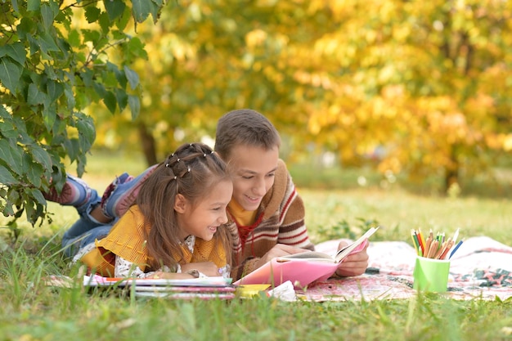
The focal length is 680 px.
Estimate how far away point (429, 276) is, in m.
2.758
